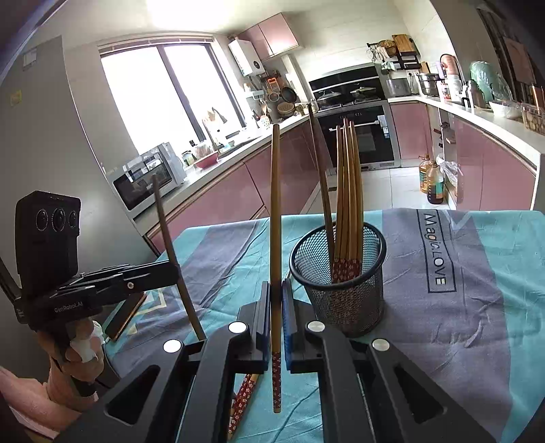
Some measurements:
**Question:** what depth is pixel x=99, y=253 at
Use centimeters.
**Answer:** The depth is 46.8 centimeters.

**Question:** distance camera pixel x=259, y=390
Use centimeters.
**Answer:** Roughly 17.1 centimeters from the viewpoint.

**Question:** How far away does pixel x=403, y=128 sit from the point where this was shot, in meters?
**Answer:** 1.614 meters.

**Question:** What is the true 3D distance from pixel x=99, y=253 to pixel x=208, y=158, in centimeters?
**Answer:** Roughly 85.5 centimeters in a straight line.

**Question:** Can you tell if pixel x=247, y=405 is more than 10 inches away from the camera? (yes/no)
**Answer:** no

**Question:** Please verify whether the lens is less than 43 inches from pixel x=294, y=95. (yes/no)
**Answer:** no

